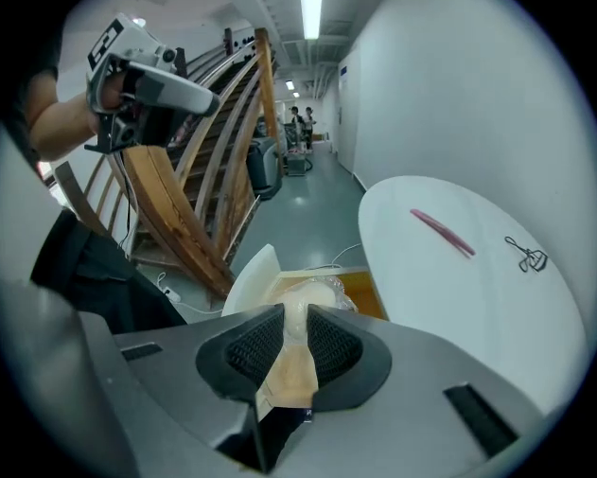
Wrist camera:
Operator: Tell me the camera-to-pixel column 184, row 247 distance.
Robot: ~48.5 cm.
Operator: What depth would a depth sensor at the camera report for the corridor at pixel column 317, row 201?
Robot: ~174.3 cm.
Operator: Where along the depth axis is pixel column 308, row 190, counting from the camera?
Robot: ~195.9 cm.
